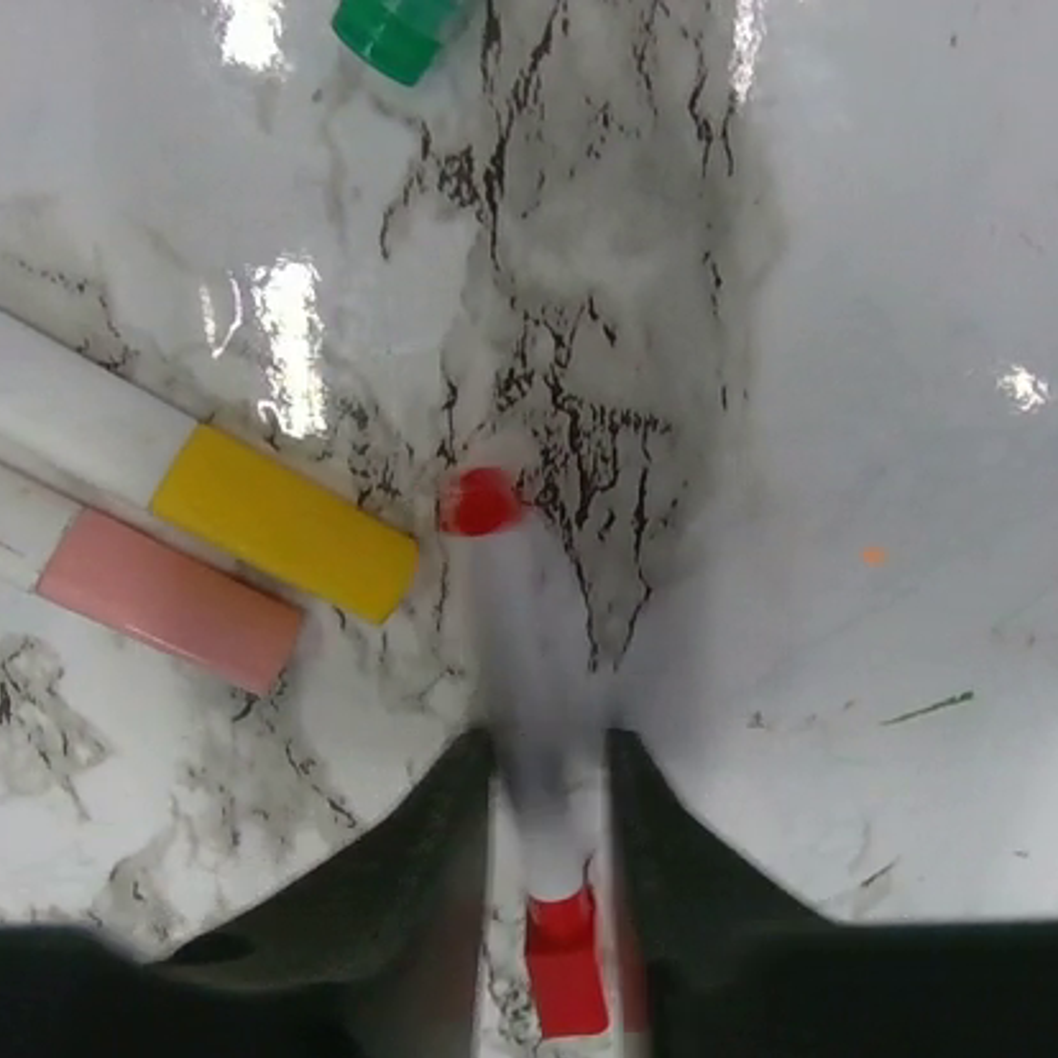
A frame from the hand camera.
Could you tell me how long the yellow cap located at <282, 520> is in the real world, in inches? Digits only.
1.2
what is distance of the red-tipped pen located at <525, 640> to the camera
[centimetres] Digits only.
13.9
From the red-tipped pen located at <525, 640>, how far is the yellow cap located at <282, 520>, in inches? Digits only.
1.5
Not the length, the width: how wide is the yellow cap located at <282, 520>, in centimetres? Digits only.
1.2
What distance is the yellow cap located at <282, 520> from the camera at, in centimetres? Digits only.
11.9
